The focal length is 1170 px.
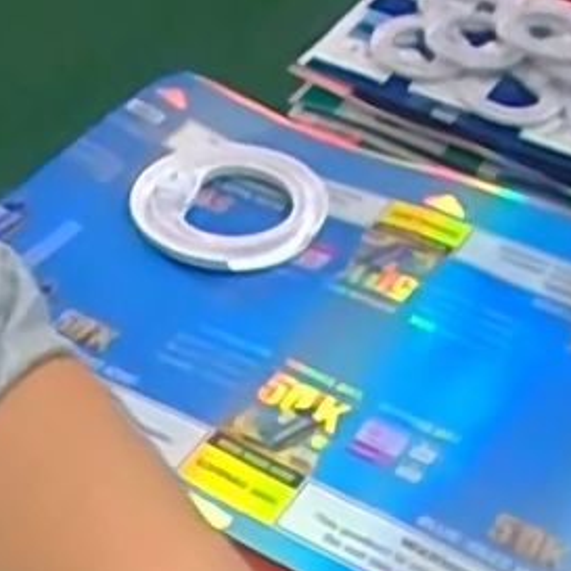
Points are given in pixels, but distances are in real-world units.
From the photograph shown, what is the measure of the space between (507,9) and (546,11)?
0.05m

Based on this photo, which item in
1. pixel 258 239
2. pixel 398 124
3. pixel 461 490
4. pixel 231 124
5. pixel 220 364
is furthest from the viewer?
pixel 398 124

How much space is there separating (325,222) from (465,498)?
0.820ft

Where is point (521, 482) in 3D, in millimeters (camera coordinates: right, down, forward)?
(130, 109, 651)

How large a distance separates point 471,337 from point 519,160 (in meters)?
0.73

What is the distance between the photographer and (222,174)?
0.86 meters

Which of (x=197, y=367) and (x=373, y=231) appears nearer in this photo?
(x=197, y=367)

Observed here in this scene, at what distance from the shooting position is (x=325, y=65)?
1.56 metres

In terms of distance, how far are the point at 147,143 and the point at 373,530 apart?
37.7 cm

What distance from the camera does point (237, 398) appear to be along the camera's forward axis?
2.255ft

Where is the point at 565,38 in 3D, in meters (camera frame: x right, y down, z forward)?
(0.345, -0.305, 1.501)

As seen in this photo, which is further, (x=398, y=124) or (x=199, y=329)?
(x=398, y=124)

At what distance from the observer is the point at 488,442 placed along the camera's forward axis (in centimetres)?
67.2

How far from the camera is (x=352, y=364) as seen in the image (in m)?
0.72

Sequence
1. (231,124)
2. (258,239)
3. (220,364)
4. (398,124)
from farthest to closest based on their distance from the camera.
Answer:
(398,124) → (231,124) → (258,239) → (220,364)

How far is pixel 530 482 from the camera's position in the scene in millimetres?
651

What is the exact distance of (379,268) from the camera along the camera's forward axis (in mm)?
779

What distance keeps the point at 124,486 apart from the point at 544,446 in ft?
1.40

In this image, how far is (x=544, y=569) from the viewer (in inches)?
23.99

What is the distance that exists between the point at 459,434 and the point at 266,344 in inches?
5.20

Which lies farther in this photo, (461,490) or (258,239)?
(258,239)

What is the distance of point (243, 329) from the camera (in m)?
0.74

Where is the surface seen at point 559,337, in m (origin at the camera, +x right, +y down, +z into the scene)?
(0.171, 0.033, 0.747)
